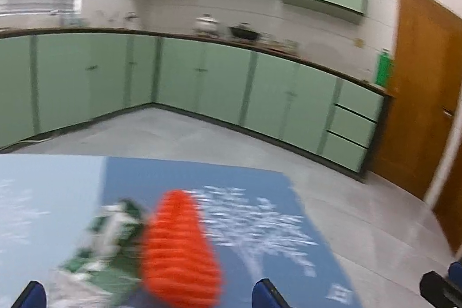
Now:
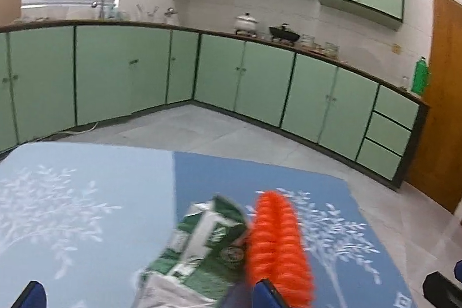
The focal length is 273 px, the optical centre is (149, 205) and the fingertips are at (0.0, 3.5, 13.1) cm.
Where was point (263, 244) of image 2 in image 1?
[158, 240]
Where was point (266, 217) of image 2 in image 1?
[165, 215]
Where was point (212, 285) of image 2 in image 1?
[120, 280]
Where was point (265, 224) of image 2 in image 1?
[163, 221]
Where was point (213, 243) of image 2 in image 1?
[121, 241]
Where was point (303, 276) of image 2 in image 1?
[199, 270]
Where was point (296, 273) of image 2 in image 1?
[187, 267]
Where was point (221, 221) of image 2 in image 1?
[128, 221]
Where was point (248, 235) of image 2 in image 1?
[149, 233]
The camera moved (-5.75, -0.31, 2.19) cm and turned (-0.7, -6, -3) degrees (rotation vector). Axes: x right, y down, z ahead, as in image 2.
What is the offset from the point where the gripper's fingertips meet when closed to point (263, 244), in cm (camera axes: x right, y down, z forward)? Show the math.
In image 1: (158, 240)
Lens distortion: too large to triangulate
Depth ~ 18.6 cm
Right of the camera ~ 8.4 cm
Down from the camera ~ 2.8 cm
From the fingertips = (right, down, depth) - fingertips = (8.4, 2.8, 18.6) - (0.0, 3.5, 13.1) = (8.4, -0.7, 5.5) cm
Between the fingers? no
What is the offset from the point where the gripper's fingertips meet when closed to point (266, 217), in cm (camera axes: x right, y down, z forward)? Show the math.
In image 1: (165, 215)
Lens distortion: too large to triangulate
Depth ~ 20.4 cm
Right of the camera ~ 9.4 cm
Down from the camera ~ 1.0 cm
From the fingertips = (right, down, depth) - fingertips = (9.4, 1.0, 20.4) - (0.0, 3.5, 13.1) = (9.4, -2.5, 7.3) cm
Between the fingers? no
